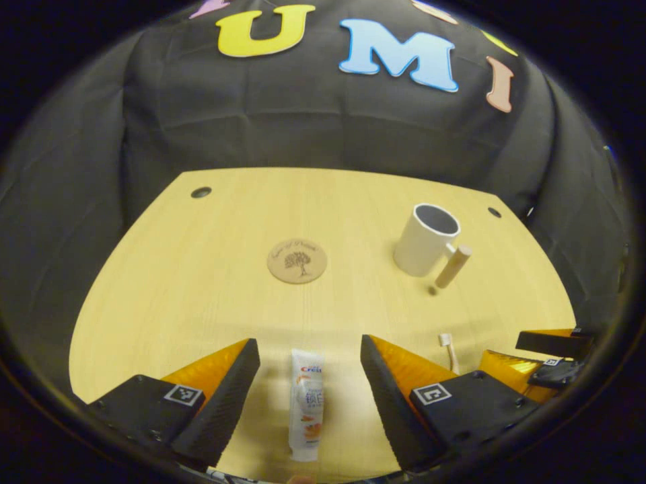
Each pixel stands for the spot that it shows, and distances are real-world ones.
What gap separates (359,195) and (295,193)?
17.1cm

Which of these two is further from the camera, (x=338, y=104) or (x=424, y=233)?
(x=338, y=104)

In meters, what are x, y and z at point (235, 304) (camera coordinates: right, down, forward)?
(-0.125, 0.103, 0.280)

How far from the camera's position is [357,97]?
0.575 metres

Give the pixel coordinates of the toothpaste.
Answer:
(306, 402)

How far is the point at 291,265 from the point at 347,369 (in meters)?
0.205

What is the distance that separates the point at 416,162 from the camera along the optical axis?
729 mm

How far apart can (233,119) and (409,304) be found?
2.696 ft

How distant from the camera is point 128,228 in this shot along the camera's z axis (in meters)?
0.706

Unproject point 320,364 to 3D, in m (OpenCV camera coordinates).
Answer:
(-0.001, 0.168, 0.221)

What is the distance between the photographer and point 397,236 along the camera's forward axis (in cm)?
43.7

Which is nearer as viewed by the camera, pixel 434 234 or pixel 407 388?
pixel 407 388

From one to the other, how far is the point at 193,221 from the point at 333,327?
0.395 m

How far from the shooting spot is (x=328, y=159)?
0.742 m

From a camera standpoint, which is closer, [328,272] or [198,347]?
[198,347]

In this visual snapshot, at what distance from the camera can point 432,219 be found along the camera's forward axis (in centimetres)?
34.6

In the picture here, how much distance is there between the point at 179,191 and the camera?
0.533 meters

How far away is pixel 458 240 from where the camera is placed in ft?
1.445

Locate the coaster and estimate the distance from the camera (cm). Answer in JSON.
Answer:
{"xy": [297, 261], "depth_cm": 35.9}
